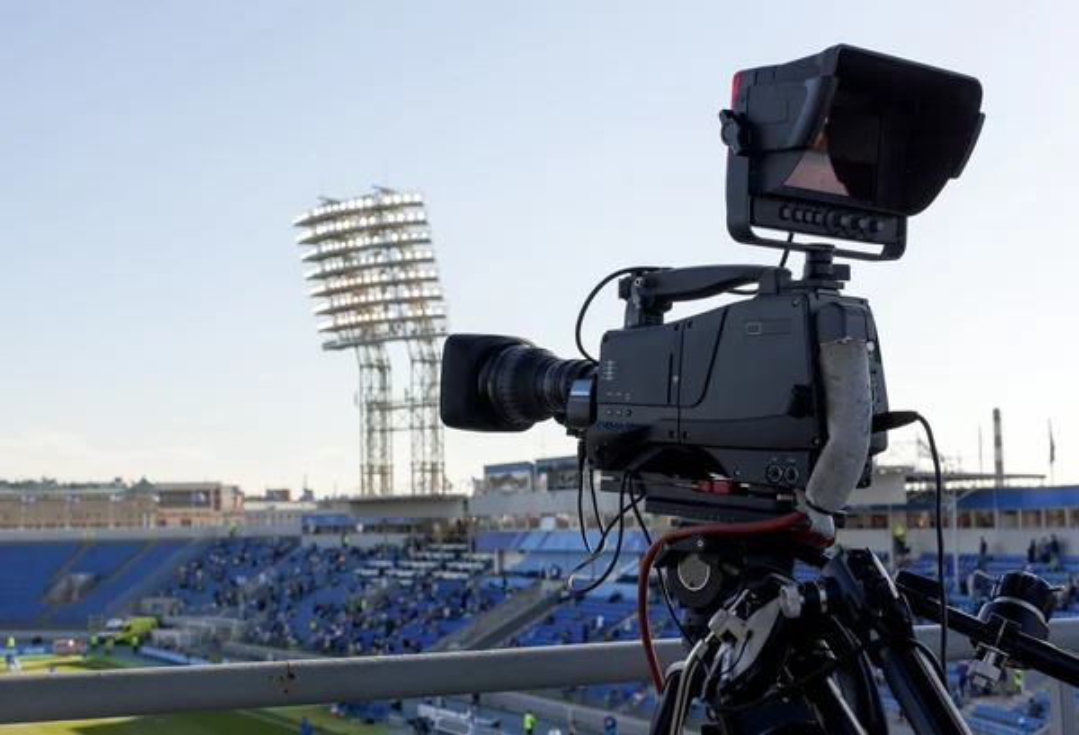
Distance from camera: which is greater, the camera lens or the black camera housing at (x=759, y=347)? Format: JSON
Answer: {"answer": "camera lens"}
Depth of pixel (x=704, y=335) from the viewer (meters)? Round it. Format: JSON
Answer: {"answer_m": 2.0}
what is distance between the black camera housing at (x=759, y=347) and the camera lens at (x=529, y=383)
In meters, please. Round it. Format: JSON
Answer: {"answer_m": 0.5}
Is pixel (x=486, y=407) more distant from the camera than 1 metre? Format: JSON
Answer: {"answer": true}
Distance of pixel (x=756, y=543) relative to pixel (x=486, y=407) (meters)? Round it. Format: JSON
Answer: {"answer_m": 0.5}
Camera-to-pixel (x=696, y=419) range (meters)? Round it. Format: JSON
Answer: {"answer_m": 2.0}
